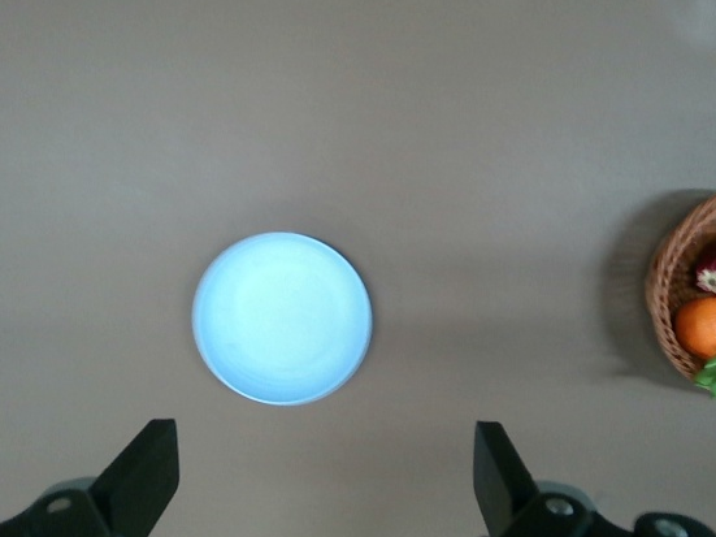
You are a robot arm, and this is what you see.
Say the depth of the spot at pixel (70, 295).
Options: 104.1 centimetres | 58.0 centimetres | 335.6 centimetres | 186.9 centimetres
58.0 centimetres

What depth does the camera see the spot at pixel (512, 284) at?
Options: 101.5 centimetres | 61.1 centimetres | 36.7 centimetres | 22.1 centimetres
61.1 centimetres

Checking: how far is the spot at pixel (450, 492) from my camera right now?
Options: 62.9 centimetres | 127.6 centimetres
62.9 centimetres

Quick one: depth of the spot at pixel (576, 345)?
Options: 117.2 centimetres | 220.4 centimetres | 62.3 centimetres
62.3 centimetres

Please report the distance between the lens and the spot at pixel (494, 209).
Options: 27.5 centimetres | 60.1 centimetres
60.1 centimetres

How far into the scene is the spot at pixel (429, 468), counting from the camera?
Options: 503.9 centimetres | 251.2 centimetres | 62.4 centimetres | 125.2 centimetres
62.4 centimetres

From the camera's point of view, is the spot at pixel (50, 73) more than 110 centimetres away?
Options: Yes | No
No

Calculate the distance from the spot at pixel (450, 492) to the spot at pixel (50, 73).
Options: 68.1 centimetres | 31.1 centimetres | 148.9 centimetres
68.1 centimetres

